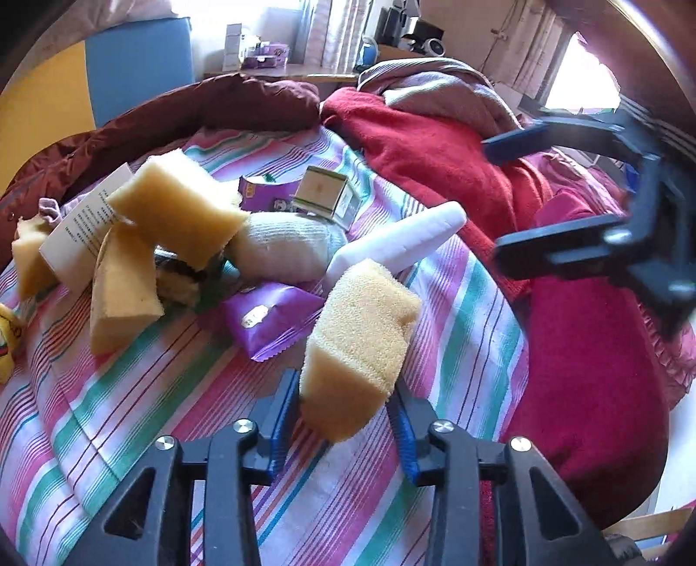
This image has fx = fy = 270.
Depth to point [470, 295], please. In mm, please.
198mm.
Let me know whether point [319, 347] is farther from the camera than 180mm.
No.
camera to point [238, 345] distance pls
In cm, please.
14.7cm.
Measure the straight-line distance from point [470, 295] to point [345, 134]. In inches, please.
11.1in.
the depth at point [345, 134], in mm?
324mm.
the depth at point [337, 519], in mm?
101mm.
